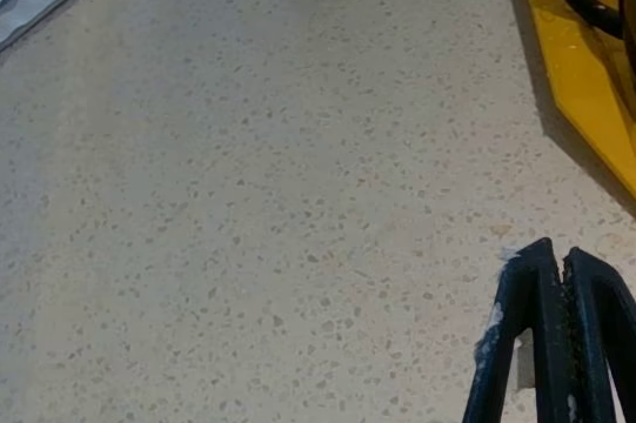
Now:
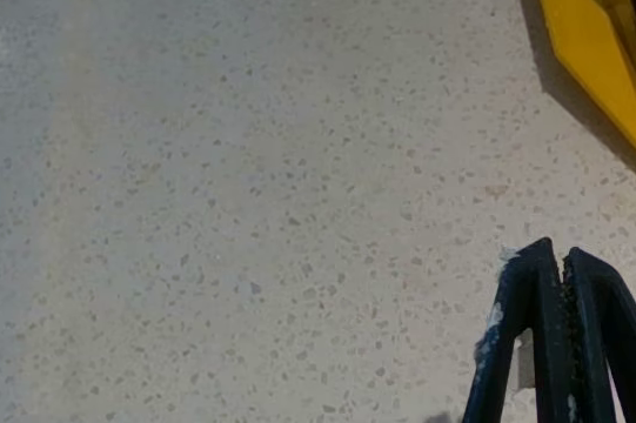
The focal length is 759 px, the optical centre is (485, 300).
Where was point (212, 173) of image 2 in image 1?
[236, 211]
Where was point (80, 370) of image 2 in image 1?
[116, 397]
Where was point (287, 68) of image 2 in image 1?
[305, 111]
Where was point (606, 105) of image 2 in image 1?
[602, 152]
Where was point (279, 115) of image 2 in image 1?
[298, 157]
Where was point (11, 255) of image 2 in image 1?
[50, 288]
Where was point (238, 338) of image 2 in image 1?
[262, 368]
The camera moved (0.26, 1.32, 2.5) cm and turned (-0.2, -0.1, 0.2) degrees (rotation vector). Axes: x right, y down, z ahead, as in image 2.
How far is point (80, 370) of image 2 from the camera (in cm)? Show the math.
In image 1: (116, 397)
Lens distortion: small
With the camera's turn undone = (116, 397) rotated by (0.2, 0.1, -0.2) degrees = (118, 396)
Shift in x = 118 - 80 = 38 px
Pixels from centre = 118 - 485 = -367 px
Depth = (focal length * move right - pixels from centre * move ahead) / shift = (759 * 0.26 - (-367) * 2.5) / 38 = (197.34 - (-917.5)) / 38 = 1114.84 / 38 = 29.3 cm
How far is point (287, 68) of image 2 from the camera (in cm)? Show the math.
In image 1: (305, 111)
Lens distortion: small
With the camera's turn undone = (305, 111) rotated by (0.2, 0.1, -0.2) degrees = (306, 109)
Shift in y = 109 - 68 = 41 px
Pixels from centre = 109 - 300 = -191 px
Depth = (focal length * move down - pixels from centre * move ahead) / shift = (759 * 1.32 - (-191) * 2.5) / 41 = (1001.88 - (-477.5)) / 41 = 1479.38 / 41 = 36.1 cm
